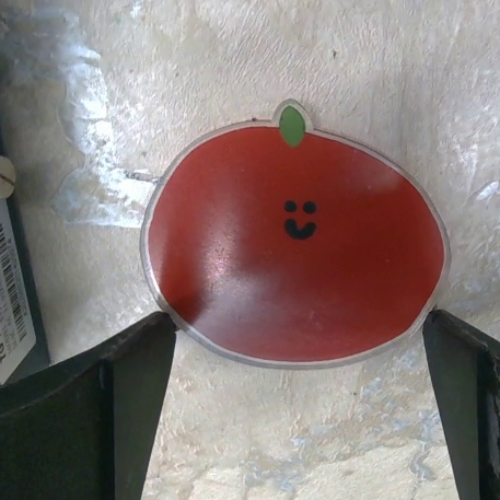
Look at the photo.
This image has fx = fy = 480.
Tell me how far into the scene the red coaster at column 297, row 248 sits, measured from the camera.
13.4 centimeters

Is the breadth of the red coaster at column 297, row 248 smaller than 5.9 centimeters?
no

